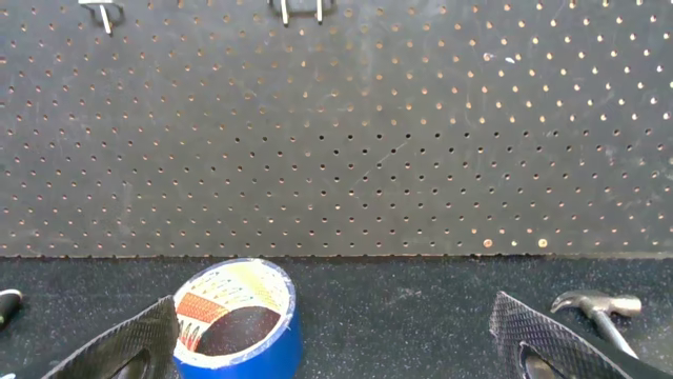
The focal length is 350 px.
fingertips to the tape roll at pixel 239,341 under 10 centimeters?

No

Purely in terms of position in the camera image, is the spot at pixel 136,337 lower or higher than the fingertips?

In the camera image, the spot at pixel 136,337 appears lower than the fingertips.

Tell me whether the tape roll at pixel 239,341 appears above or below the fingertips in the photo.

In the photo, the tape roll at pixel 239,341 is below the fingertips.

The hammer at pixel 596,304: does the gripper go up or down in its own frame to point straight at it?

The gripper should go down.

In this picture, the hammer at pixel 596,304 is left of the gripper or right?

Going by the photo, right.

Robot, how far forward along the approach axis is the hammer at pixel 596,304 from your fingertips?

Something like 120 millimeters.

